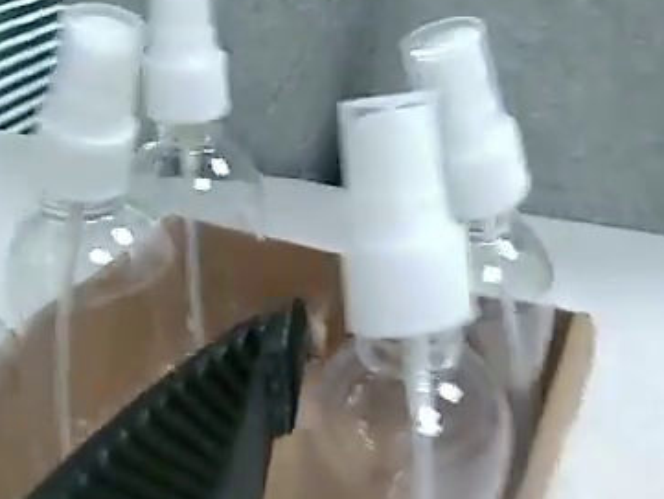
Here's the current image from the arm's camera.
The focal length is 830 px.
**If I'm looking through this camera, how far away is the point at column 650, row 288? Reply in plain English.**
Seen from the camera, the point at column 650, row 288 lies at a depth of 360 millimeters.

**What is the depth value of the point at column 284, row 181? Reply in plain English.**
As far as I can tell, the point at column 284, row 181 is 448 millimeters from the camera.

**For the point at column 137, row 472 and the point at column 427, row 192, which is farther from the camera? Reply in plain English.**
Between the point at column 137, row 472 and the point at column 427, row 192, the object deeper in the scene is the point at column 427, row 192.

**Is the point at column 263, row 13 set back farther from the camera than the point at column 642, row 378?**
Yes

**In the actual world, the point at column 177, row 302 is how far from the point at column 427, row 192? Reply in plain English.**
The distance of the point at column 177, row 302 from the point at column 427, row 192 is about 152 millimeters.

